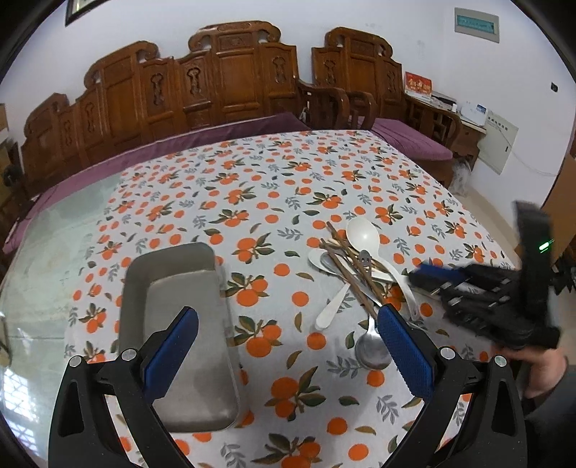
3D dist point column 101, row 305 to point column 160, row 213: 210 millimeters
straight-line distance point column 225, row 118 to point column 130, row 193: 858 millimeters
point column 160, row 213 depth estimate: 378 millimeters
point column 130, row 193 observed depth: 435 millimeters
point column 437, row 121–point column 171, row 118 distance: 1587 millimeters
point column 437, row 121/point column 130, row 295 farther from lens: Point column 437, row 121
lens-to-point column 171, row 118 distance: 969 millimeters
